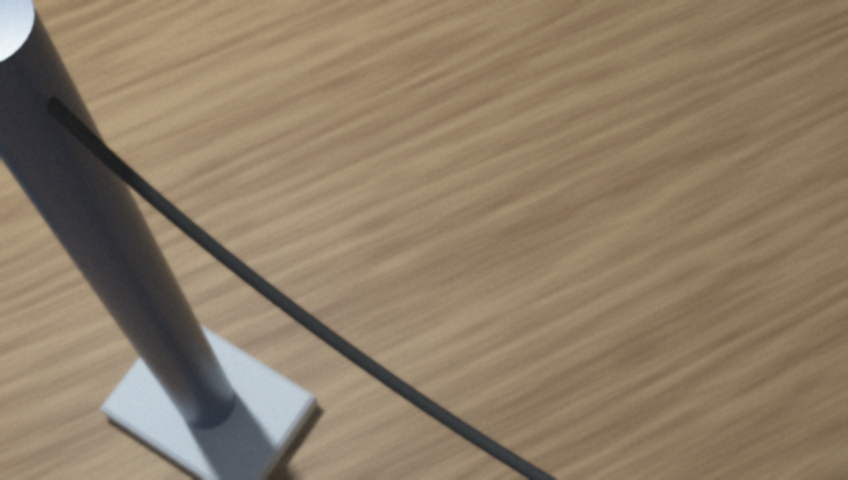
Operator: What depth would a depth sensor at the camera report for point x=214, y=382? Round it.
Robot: Approximately 50 centimetres.
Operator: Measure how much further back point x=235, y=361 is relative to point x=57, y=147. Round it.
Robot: Estimated 25 centimetres.
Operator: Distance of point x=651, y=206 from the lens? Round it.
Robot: It's 60 centimetres away.
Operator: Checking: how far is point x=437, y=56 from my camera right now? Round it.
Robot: Point x=437, y=56 sits about 65 centimetres away.
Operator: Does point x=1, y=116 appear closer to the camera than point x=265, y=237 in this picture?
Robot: Yes
